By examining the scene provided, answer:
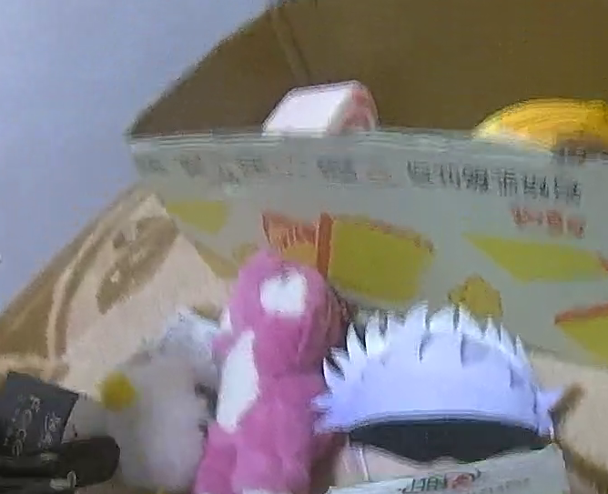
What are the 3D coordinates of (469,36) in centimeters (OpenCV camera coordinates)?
(8.2, -12.0, 28.9)

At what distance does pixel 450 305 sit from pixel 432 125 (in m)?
0.160

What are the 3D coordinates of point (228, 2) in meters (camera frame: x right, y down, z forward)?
(-0.210, -0.587, 1.251)

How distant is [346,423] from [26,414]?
0.132 meters

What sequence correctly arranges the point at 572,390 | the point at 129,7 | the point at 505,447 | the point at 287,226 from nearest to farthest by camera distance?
the point at 505,447, the point at 572,390, the point at 287,226, the point at 129,7

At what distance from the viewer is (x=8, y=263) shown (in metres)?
1.146

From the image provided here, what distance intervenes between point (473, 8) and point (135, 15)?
106.6cm

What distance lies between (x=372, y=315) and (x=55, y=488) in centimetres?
17.2

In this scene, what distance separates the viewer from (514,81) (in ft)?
0.957

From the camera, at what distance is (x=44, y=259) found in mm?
1202

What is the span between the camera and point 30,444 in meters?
0.196

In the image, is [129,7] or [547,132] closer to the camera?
[547,132]

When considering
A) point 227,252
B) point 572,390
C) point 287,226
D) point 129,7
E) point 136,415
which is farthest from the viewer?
point 129,7

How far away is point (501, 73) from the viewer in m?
0.294

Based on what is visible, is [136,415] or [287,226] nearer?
[136,415]

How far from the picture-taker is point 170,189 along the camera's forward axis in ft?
0.931

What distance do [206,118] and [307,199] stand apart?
0.125 metres

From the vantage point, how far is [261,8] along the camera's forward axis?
1.304 m

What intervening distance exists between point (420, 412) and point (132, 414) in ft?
0.423

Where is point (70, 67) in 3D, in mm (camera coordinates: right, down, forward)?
(-518, -407, 1106)

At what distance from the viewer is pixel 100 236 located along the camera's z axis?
487 mm

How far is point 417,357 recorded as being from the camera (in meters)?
0.186

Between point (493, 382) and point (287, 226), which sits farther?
point (287, 226)
